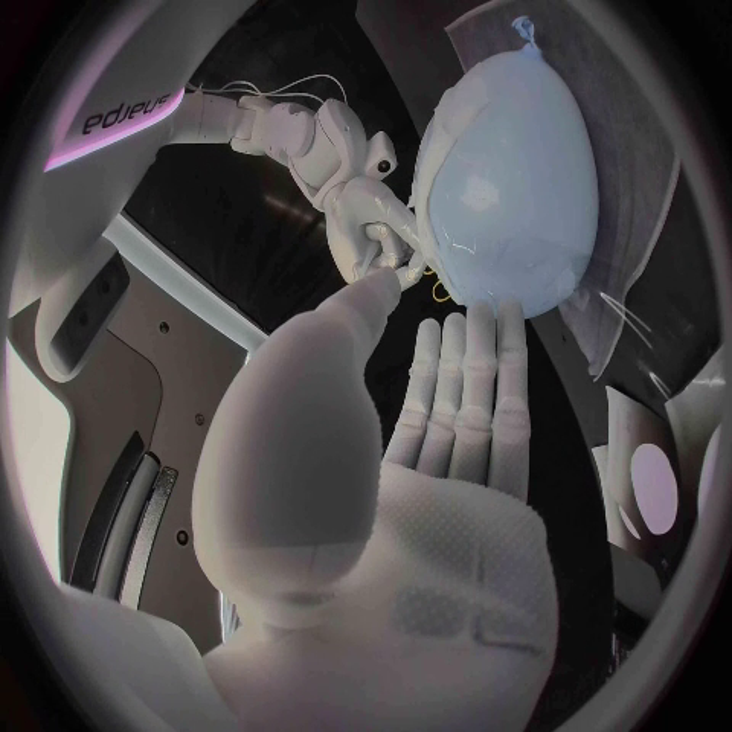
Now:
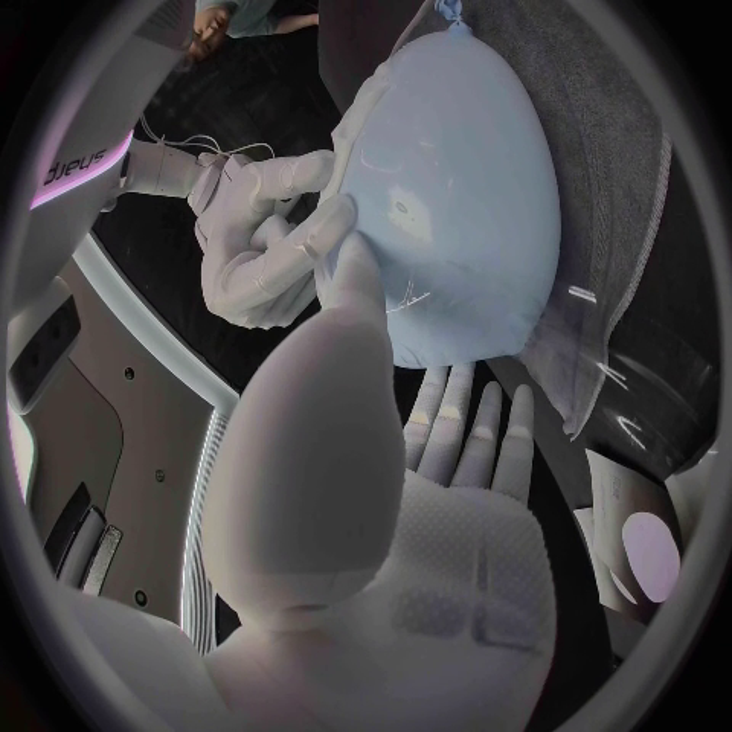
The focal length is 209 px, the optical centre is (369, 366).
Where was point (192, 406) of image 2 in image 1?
[226, 351]
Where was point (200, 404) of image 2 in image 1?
[234, 349]
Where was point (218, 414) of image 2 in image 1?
[251, 357]
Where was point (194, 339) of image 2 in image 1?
[225, 287]
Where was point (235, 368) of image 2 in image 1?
[268, 311]
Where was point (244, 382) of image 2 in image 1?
[274, 325]
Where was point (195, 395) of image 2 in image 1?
[229, 341]
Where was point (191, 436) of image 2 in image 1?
[226, 380]
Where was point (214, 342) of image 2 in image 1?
[245, 288]
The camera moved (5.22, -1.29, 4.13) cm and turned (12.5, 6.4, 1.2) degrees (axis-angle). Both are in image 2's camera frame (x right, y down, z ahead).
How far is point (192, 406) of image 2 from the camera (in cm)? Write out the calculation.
Match in image 1: (226, 351)
Lens distortion: too large to triangulate
Estimated depth ≈ 118.8 cm
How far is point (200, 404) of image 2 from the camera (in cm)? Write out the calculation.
Match in image 1: (234, 349)
Lens distortion: too large to triangulate
Estimated depth ≈ 125.0 cm
